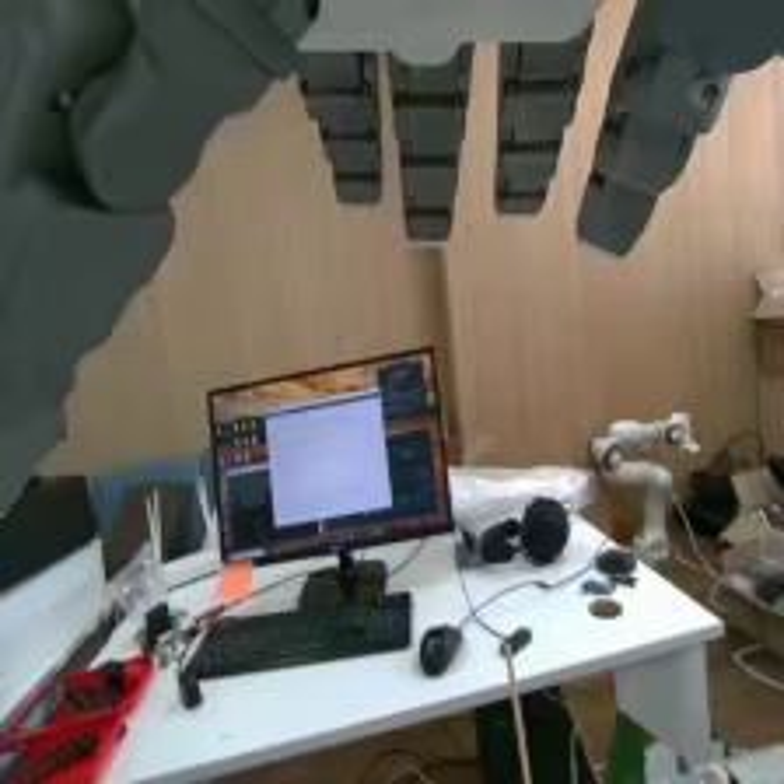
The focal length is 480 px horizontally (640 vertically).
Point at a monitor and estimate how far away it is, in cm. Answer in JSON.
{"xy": [327, 460], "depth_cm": 107.7}
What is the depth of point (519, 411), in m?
2.527
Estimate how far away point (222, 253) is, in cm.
254.7
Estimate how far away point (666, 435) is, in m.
2.544
